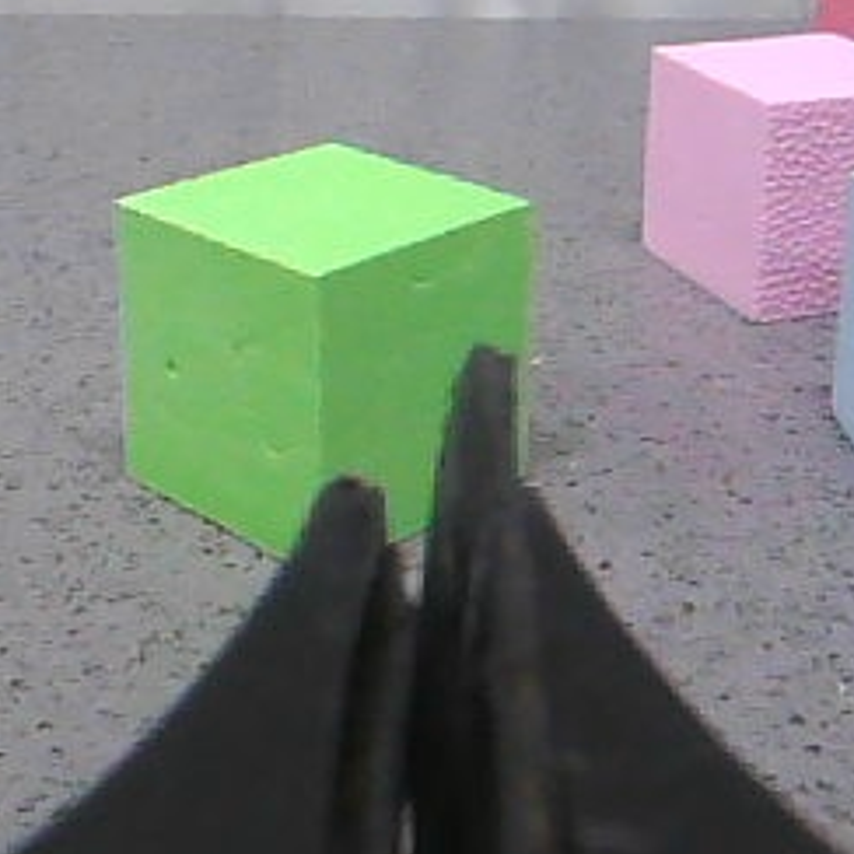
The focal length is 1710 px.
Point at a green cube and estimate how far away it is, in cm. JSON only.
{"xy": [323, 334], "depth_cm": 30.6}
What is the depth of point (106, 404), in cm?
39.4
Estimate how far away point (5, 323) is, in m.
0.438
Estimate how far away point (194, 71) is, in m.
0.693
